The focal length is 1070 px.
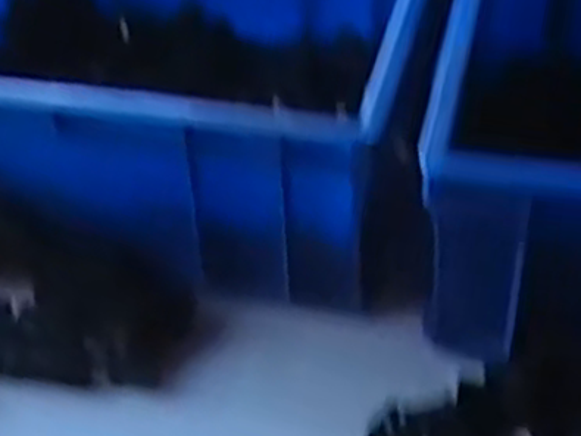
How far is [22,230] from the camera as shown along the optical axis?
1.942 ft

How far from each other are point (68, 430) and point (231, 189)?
0.151 m

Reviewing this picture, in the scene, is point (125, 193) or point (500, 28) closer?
point (125, 193)

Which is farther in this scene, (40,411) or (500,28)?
(500,28)

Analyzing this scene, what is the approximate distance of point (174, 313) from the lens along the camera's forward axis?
580 mm

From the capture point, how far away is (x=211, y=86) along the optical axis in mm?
704

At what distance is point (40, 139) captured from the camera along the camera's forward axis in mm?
554

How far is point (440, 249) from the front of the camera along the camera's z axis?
524 mm

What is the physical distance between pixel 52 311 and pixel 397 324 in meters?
0.187

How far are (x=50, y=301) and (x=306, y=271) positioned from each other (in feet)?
0.467

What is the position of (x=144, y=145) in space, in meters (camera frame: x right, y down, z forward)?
(-0.075, -0.038, 0.546)

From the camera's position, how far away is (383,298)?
1.920 ft

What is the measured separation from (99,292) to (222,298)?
0.223ft

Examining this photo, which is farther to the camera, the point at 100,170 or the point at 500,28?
the point at 500,28

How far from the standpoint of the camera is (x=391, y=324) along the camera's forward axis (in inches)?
22.64

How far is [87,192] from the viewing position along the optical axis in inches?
22.35

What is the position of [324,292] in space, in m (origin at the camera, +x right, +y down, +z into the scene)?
(0.018, 0.040, 0.584)

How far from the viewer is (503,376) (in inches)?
21.79

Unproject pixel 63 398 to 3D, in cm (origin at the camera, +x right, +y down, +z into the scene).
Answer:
(-12.0, 9.6, 55.5)

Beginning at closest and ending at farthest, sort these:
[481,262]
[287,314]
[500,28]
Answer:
[481,262] < [287,314] < [500,28]

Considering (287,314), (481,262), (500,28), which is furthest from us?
(500,28)

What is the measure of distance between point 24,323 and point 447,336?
0.742 feet

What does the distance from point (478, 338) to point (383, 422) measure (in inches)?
2.97
